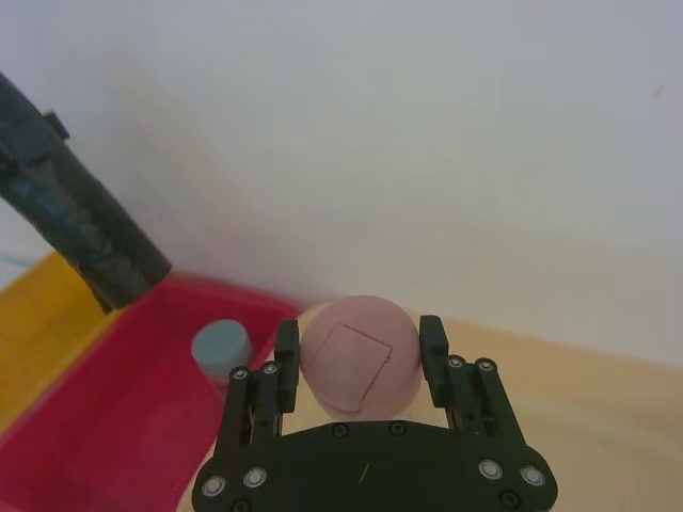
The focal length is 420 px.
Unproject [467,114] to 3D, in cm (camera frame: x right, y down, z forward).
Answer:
(7.3, -8.3, 24.5)

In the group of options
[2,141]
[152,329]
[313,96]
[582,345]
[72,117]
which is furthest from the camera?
[152,329]

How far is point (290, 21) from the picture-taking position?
253mm

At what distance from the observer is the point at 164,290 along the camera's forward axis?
0.47 meters

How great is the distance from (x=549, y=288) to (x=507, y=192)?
0.276 ft

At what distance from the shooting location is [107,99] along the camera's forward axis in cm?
36.1

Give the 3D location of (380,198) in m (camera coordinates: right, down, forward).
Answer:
(0.027, -0.043, 0.314)

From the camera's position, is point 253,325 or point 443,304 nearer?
point 443,304

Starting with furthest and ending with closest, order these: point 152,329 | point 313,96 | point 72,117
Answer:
1. point 152,329
2. point 72,117
3. point 313,96

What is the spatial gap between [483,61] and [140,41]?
24.6 cm

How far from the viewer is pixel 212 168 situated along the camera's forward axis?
367mm

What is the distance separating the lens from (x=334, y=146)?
300mm

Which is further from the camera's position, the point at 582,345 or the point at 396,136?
the point at 582,345

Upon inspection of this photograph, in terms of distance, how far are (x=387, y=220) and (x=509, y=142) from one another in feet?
0.36

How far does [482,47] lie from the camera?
21.8cm

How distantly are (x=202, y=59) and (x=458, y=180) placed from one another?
199 millimetres

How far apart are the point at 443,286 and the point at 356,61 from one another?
0.18 metres

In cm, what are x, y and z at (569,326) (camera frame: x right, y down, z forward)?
(16.9, 5.3, 31.3)

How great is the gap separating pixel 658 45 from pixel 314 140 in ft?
0.66

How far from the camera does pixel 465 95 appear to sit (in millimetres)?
238

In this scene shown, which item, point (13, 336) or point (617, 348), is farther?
point (13, 336)

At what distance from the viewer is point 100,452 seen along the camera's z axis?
389 millimetres

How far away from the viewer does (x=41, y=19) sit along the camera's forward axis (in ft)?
1.08
